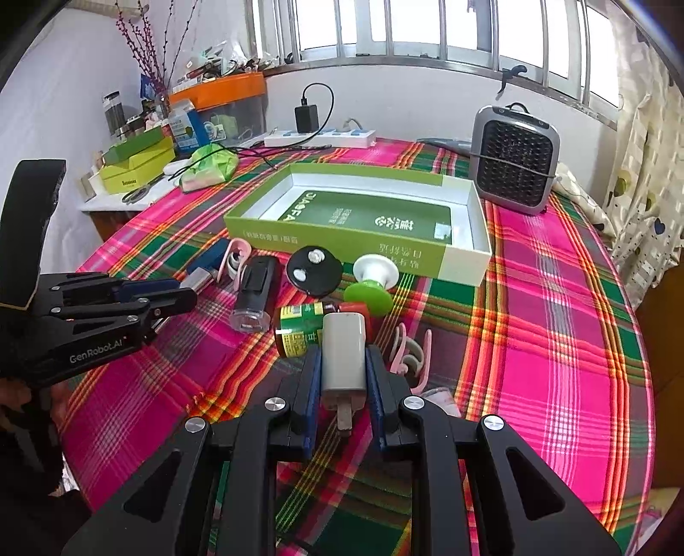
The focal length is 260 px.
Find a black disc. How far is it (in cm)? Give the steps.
Location: (314, 270)
Opposite edges: (295, 251), (334, 290)
Apparent size = sqrt((334 - 295)^2 + (290 - 251)^2) = 55 px
Real size: about 4.3 cm
Depth = focal length * real size / apparent size = 260 * 4.3 / 55 = 20.3 cm
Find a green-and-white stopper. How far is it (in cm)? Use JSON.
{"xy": [372, 282], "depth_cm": 16.6}
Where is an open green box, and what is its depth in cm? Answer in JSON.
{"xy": [342, 242], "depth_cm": 20.8}
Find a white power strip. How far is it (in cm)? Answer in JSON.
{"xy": [321, 137], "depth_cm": 49.1}
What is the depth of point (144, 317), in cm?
11.6
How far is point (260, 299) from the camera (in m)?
0.177
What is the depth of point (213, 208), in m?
0.333
